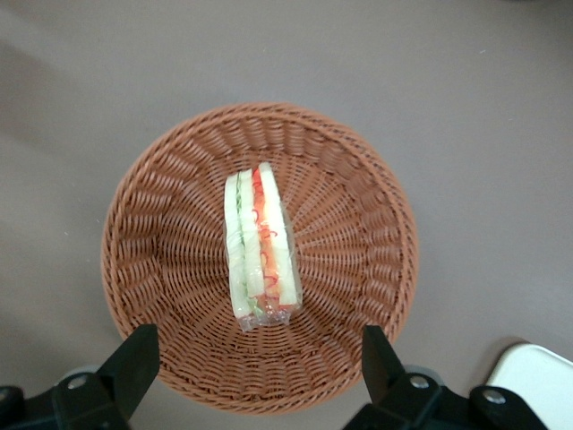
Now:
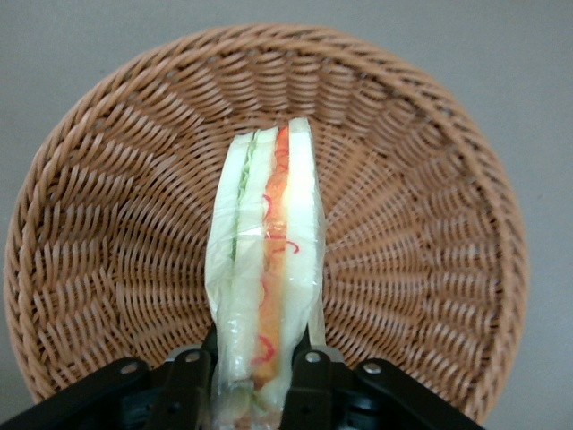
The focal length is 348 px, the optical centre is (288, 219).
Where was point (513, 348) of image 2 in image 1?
[412, 289]
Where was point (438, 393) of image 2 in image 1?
[372, 323]
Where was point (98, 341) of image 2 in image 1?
[154, 302]
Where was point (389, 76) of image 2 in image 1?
[324, 129]
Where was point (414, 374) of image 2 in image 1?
[359, 315]
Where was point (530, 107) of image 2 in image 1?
[428, 136]
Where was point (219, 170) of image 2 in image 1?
[225, 189]
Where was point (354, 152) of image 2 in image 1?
[311, 172]
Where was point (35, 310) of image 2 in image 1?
[119, 280]
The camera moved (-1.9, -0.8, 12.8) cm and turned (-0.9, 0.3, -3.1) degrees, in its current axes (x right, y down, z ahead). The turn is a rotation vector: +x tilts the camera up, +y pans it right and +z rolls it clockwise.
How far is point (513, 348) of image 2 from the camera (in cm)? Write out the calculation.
Match in image 1: (412, 289)
Lens distortion: small
Without the rotation = (412, 289) rotated by (0.9, -0.3, 3.1) degrees = (406, 290)
Shift in x = 406 - 513 = -107 px
Pixels from centre = 406 - 288 = 118 px
Depth = (focal length * move right - pixels from centre * move ahead) / shift = (348 * (-1.9) - 118 * 12.8) / (-107) = (-661.2 - 1510.4) / (-107) = -2171.6 / (-107) = 20.3 cm
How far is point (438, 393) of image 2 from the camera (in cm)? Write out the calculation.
Match in image 1: (372, 323)
Lens distortion: small
Without the rotation = (372, 323) rotated by (0.9, -0.3, 3.1) degrees = (364, 321)
Shift in x = 364 - 438 = -74 px
Pixels from centre = 364 - 288 = 76 px
Depth = (focal length * move right - pixels from centre * move ahead) / shift = (348 * (-1.9) - 76 * 12.8) / (-74) = (-661.2 - 972.8) / (-74) = -1634 / (-74) = 22.1 cm
